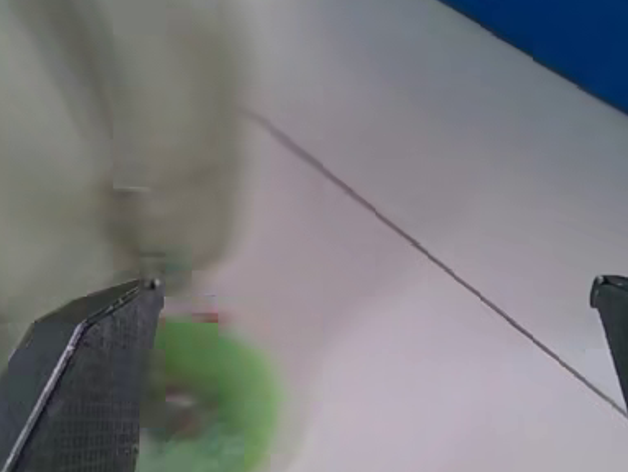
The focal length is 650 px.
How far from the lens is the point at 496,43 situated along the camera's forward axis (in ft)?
1.221

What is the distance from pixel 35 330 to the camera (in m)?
0.075

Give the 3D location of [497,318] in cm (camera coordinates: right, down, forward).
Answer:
(7.4, 3.3, 25.8)

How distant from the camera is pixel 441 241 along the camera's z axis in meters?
0.280

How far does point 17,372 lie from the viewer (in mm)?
67

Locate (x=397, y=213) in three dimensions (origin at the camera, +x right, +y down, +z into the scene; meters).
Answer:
(0.037, -0.010, 0.286)

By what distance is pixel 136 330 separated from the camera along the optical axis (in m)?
0.091

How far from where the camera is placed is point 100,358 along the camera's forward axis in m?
0.076

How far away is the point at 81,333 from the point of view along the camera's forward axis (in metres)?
0.073

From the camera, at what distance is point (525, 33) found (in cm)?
34.2

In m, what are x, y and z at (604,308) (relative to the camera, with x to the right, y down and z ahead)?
(0.046, 0.011, 0.100)

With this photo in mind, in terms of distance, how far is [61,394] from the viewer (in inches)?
2.58
